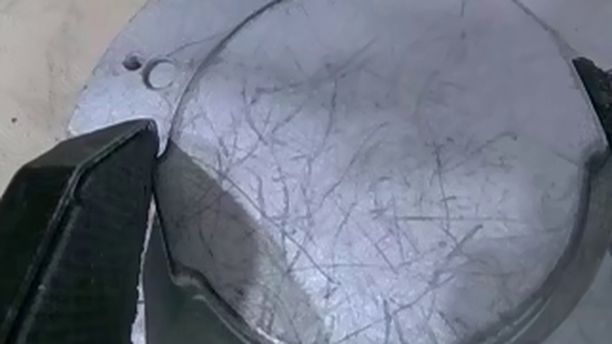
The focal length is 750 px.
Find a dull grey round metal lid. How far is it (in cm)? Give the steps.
Pixel: (382, 143)
Edges: (180, 99), (573, 236)
Size in the image = √((573 − 180)² + (236 − 99)²) = 416 px
Real size ≈ 5.5 cm
Depth = focal length × real size ÷ size in the image = 750 × 5.5 ÷ 416 = 9.9 cm
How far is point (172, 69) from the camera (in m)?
0.111
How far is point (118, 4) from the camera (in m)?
0.159
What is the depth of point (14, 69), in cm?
15.3
